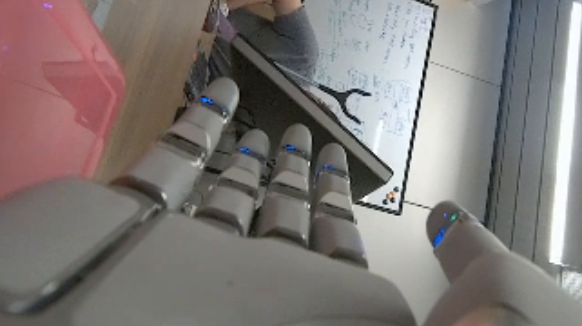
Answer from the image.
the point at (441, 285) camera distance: 230.0 cm.
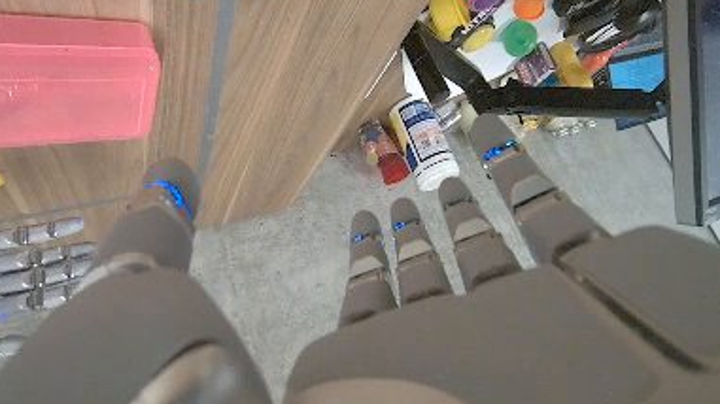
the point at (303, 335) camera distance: 96.5 cm.
